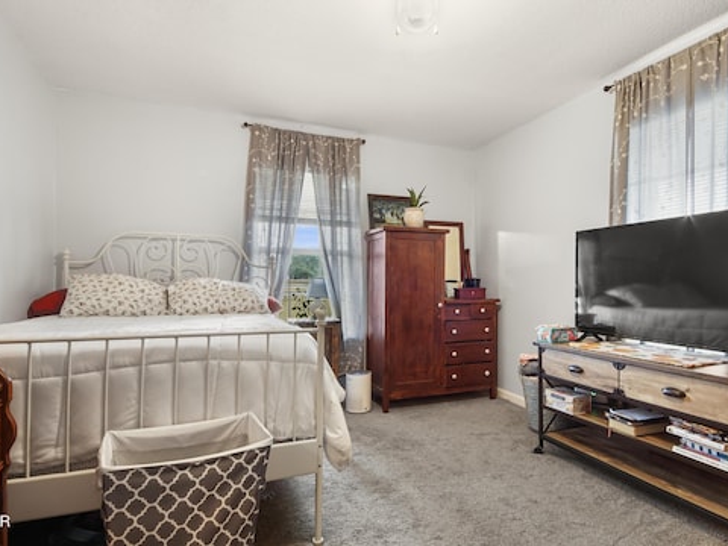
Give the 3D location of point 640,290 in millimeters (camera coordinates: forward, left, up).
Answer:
(2343, -1530, -96)

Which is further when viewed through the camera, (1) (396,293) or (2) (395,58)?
(1) (396,293)

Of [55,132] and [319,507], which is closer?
[319,507]

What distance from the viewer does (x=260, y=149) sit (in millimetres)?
4018

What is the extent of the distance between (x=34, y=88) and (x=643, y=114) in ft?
13.2

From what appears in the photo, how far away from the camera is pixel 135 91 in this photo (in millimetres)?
3641

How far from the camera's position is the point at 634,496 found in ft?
7.10

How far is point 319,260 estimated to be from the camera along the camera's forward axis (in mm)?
4297

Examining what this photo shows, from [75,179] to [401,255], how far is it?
2622mm

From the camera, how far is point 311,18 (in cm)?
248

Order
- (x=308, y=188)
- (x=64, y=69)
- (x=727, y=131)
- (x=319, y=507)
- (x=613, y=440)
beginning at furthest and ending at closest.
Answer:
(x=308, y=188)
(x=64, y=69)
(x=613, y=440)
(x=727, y=131)
(x=319, y=507)

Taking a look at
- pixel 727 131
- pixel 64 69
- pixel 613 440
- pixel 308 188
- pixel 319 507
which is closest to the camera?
pixel 319 507

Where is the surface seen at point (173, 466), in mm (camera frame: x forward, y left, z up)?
(1494, 602, -619)

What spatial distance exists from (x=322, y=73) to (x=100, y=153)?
1.94m

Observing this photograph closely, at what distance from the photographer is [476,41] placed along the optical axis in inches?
103

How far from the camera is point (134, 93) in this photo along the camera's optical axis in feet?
12.1

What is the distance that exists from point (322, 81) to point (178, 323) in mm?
1929

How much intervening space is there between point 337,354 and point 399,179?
1.84 meters

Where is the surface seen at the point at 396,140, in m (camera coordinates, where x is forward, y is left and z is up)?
(4.52, -0.34, 1.34)

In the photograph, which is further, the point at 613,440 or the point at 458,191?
the point at 458,191

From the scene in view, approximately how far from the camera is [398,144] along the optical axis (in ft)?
14.9

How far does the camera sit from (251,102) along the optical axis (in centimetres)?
373

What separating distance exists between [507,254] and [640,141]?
5.43 ft
